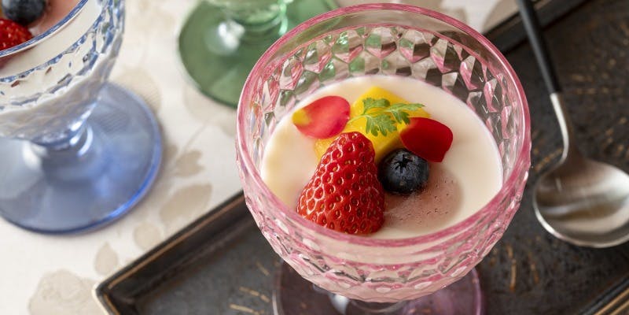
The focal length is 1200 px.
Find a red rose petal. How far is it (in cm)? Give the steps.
Location: (322, 117)
Opposite edges: (295, 125), (349, 109)
Size in pixels = √((349 - 295)² + (125 - 109)²) = 56 px
Physical size ≈ 1.8 cm
Depth = focal length × physical size / size in pixels = 1200 × 1.8 / 56 = 38.6 cm
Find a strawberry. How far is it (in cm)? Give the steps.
Location: (345, 188)
Opposite edges: (340, 231), (352, 132)
Size in pixels = √((352 - 340)² + (231 - 132)²) = 100 px
Physical size ≈ 2.8 cm
Depth = focal length × physical size / size in pixels = 1200 × 2.8 / 100 = 33.6 cm
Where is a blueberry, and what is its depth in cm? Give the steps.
Location: (402, 172)
Opposite edges: (378, 170), (428, 174)
Size in pixels = √((428 - 378)² + (174 - 170)²) = 50 px
Physical size ≈ 1.5 cm
Depth = focal length × physical size / size in pixels = 1200 × 1.5 / 50 = 36.0 cm
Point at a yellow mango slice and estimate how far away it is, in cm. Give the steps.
Location: (362, 124)
Opposite edges: (314, 148), (422, 109)
Size in pixels = √((422 - 314)² + (148 - 109)²) = 115 px
Physical size ≈ 3.5 cm
Depth = focal length × physical size / size in pixels = 1200 × 3.5 / 115 = 36.5 cm
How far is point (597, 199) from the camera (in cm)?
41.4
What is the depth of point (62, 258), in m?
0.419
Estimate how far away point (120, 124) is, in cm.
45.3
